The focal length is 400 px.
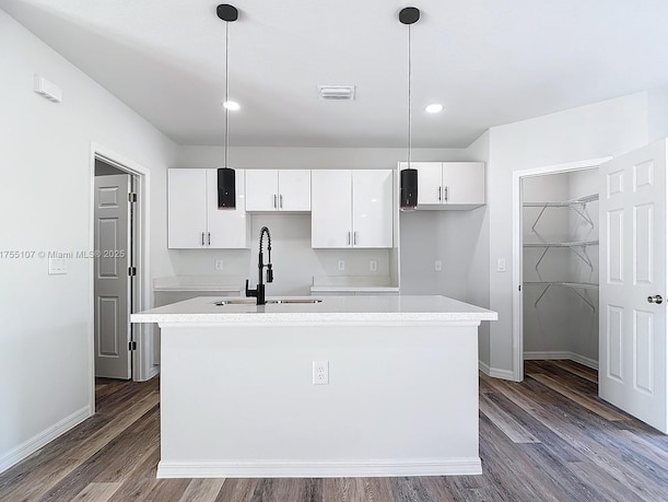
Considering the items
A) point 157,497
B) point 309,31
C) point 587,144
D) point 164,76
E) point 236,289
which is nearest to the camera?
point 157,497

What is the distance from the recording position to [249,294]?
2.44 m

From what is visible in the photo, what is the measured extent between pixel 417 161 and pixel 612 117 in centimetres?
189

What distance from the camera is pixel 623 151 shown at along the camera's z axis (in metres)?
3.20

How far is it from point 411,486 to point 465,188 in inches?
115

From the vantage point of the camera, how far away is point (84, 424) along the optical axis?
277 centimetres

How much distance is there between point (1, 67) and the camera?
215cm

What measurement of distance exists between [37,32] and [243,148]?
7.64 ft

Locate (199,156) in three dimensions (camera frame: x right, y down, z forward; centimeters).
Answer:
(-155, -108, 458)

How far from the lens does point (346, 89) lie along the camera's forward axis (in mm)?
3039

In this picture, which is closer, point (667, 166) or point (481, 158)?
point (667, 166)

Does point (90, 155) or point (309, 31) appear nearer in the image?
point (309, 31)

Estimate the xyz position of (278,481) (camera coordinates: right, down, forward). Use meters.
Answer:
(-0.29, 1.20, 2.06)

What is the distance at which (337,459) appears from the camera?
2112 mm

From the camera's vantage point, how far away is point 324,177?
166 inches

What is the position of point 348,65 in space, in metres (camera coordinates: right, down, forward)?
(0.10, -1.25, 2.69)

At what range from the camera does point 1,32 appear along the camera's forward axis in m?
2.14

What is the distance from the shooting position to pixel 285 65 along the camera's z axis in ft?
8.82

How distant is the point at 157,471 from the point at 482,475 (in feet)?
5.66

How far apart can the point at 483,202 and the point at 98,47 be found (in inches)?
136

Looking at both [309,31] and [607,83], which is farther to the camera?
[607,83]

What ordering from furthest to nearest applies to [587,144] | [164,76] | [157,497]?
1. [587,144]
2. [164,76]
3. [157,497]

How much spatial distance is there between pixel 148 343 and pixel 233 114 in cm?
233
